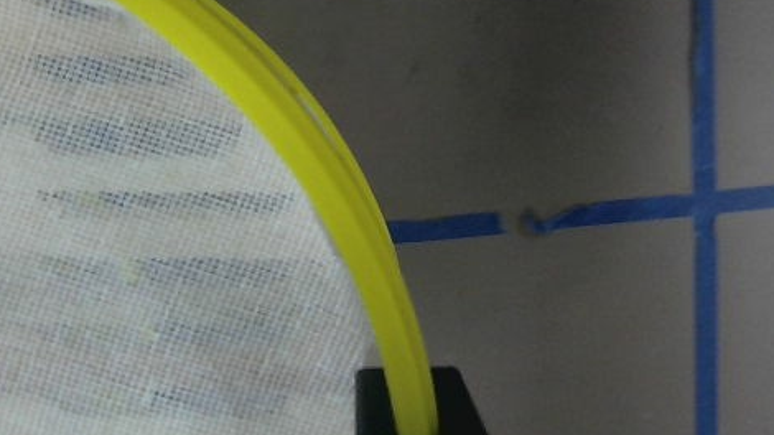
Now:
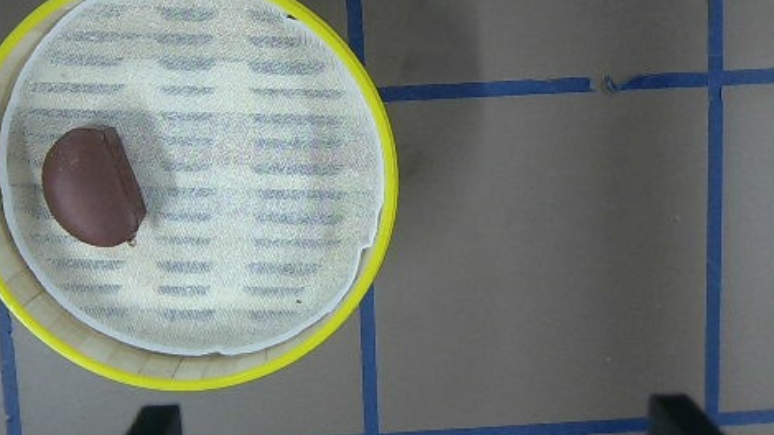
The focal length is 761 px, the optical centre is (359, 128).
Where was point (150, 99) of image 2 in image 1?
out of view
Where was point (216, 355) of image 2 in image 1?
out of view
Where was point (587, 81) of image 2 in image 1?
[493, 219]
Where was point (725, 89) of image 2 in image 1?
[720, 219]
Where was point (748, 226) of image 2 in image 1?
[755, 423]
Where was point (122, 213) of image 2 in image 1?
out of view
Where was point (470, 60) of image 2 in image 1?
hidden
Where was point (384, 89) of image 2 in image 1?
hidden
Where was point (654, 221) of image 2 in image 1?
[608, 425]
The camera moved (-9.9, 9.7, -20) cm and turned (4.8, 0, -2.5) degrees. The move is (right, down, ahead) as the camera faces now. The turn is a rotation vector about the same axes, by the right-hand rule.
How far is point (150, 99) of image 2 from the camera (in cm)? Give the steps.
In image 1: out of view, so can't triangulate
Estimated depth: about 45.2 cm
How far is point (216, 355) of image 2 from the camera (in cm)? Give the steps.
In image 1: out of view, so can't triangulate
Estimated depth: about 46.3 cm
